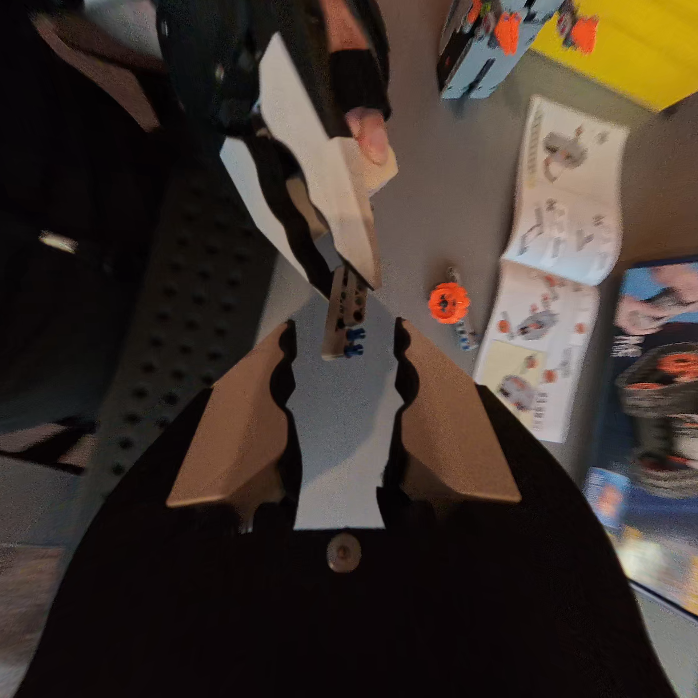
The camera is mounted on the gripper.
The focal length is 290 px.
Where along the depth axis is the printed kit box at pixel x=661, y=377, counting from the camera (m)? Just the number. 0.286
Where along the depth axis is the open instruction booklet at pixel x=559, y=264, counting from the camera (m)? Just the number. 0.319
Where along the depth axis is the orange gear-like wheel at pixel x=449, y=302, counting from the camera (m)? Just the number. 0.284
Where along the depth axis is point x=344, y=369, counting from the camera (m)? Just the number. 0.289
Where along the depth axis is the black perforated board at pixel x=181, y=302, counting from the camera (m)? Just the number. 0.241
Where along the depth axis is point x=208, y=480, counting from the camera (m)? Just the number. 0.066
